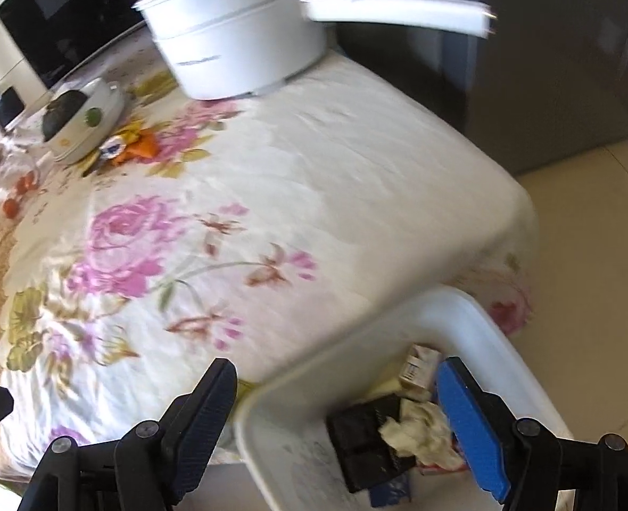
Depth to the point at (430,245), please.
21.7 centimetres.
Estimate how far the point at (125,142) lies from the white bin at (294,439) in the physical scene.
39.2 centimetres.
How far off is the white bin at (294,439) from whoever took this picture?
31.0 centimetres.
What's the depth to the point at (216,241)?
26.4 centimetres.
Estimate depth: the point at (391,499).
35.1 centimetres.
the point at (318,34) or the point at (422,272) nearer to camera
The point at (422,272).
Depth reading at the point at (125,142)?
33.3 centimetres.
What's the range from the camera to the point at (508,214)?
21.6 centimetres.
